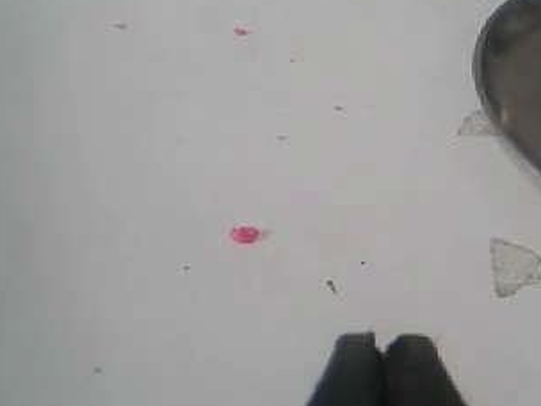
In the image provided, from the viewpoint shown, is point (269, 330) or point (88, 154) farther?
point (88, 154)

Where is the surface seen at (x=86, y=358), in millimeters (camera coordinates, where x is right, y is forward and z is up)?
(-60, 302, -51)

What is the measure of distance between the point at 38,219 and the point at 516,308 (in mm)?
186

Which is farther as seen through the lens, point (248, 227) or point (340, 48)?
point (340, 48)

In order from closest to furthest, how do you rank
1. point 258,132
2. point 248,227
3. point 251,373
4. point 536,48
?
point 251,373 → point 248,227 → point 258,132 → point 536,48

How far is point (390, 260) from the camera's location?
1.098ft

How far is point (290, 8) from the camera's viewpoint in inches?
19.18

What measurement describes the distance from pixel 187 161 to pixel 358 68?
0.109 m

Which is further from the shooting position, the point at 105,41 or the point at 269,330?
the point at 105,41

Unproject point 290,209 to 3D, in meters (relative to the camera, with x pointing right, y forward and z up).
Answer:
(0.008, 0.358, -0.003)

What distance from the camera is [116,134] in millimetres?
397

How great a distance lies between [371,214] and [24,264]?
132 millimetres

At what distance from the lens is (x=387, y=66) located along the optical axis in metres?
0.440

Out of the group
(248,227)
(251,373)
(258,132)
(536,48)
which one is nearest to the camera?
(251,373)

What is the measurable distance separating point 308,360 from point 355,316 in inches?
1.02

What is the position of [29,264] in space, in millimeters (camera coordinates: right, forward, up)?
(-87, 336, -22)

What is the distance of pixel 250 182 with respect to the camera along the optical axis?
37.1 cm

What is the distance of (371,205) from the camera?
14.11 inches

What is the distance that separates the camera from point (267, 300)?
32.0 cm

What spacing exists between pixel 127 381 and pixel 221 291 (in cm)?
4.8

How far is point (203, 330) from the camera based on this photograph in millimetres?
310

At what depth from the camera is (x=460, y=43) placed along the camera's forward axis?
45.8cm

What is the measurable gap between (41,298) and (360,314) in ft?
0.368
